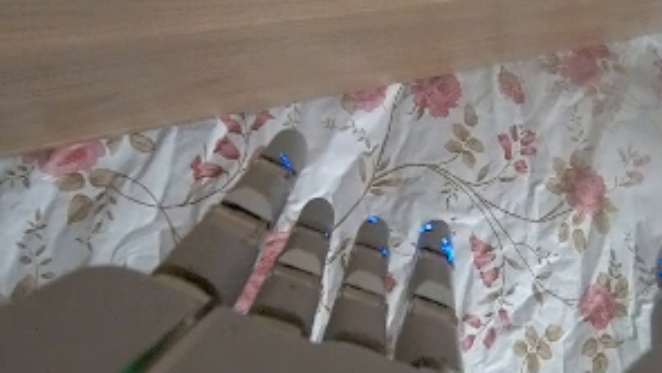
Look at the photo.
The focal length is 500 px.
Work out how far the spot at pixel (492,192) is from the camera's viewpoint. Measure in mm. Maybe 551 millimeters.
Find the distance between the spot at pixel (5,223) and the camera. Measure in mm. It's about 477 millimeters away.
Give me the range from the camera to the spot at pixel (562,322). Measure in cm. It's 53.6 centimeters away.
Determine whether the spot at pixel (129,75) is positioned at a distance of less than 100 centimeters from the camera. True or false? True.
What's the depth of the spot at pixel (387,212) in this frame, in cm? Approximately 53.8 centimeters.
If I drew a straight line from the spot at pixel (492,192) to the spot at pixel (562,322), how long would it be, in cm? It's about 16.1 centimeters.
